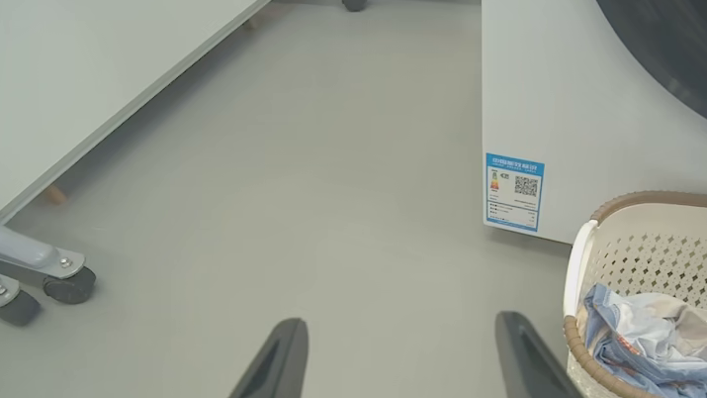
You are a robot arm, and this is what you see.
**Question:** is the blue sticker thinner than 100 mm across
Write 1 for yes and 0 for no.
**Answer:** 1

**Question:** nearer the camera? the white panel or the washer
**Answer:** the washer

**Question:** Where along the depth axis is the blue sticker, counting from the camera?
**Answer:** around 568 mm

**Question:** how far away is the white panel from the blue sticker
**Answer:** around 735 mm

